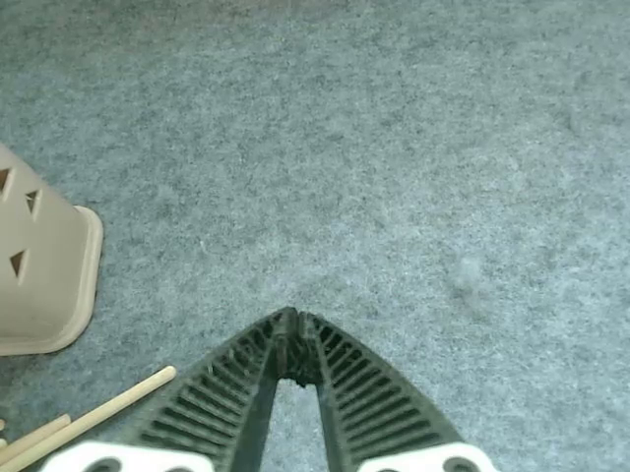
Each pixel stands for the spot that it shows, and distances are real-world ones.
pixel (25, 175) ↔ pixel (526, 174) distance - 21.8 centimetres.
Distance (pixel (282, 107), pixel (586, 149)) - 15.7 centimetres.
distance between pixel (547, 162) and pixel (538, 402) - 11.3 centimetres.
